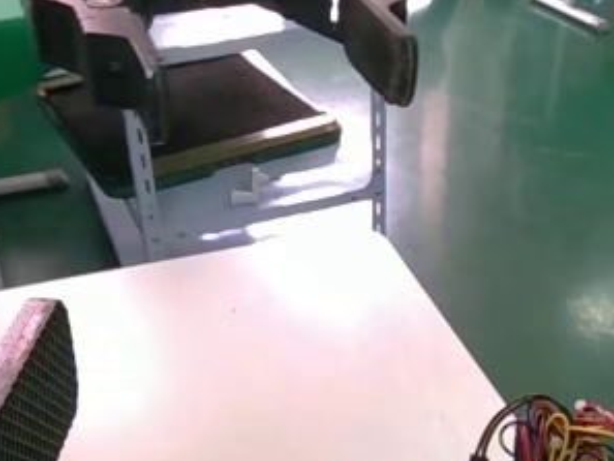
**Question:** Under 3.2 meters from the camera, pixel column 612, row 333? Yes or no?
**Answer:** yes

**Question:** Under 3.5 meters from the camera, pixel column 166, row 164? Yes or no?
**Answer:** yes

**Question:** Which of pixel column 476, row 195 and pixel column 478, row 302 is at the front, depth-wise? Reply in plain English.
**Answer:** Between pixel column 478, row 302 and pixel column 476, row 195, the nearer to the camera turns out to be pixel column 478, row 302.

